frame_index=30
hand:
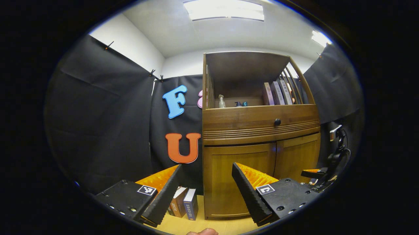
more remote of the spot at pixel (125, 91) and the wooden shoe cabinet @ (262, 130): the spot at pixel (125, 91)
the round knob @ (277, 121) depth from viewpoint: 29.3 cm
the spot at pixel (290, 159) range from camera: 26.8 cm
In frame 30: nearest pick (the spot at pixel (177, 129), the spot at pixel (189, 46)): the spot at pixel (177, 129)
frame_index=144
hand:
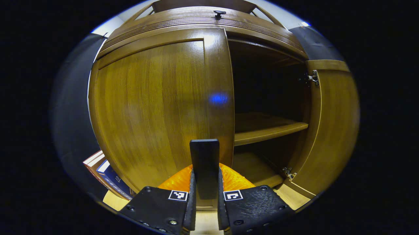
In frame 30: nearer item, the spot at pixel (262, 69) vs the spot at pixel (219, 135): the spot at pixel (219, 135)
